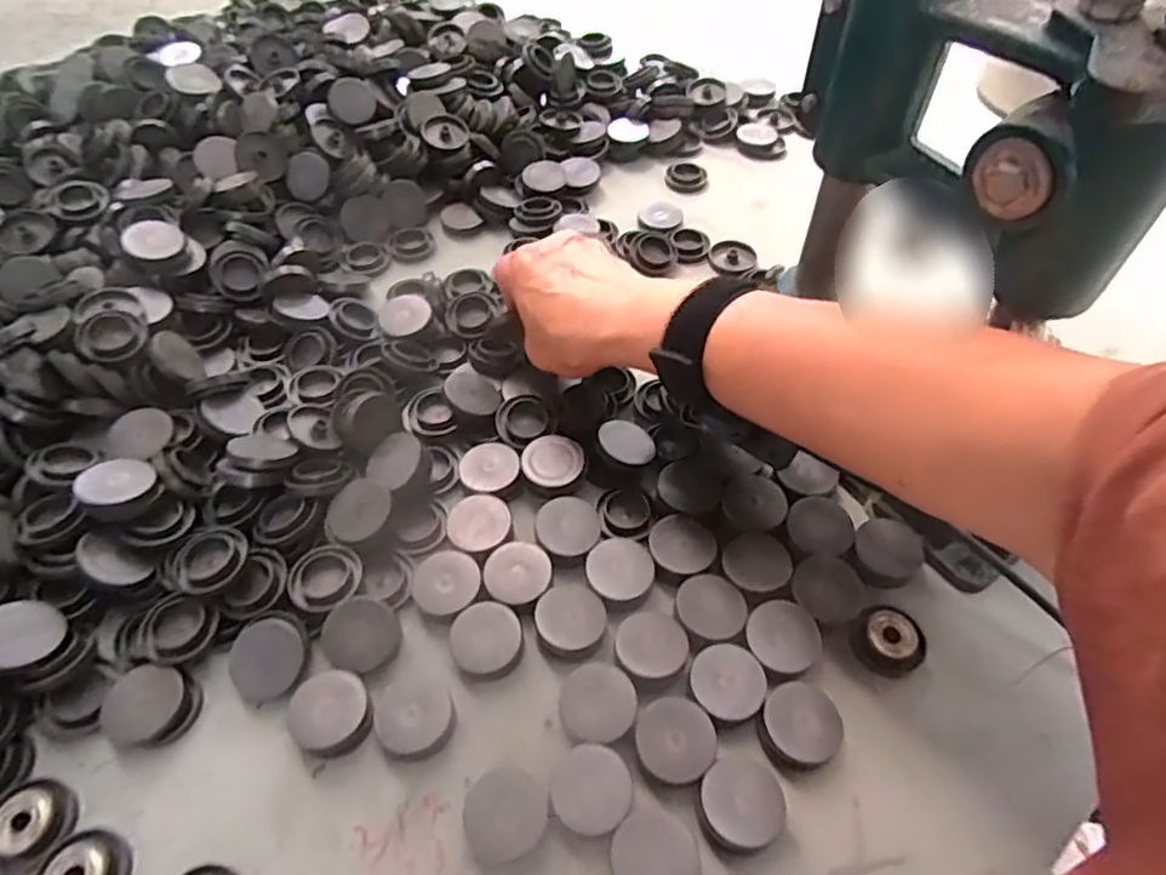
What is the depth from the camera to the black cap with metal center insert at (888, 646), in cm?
32.6
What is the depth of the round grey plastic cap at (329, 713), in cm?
30.3
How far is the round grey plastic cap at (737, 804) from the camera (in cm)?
28.3
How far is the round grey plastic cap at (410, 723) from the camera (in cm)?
30.4
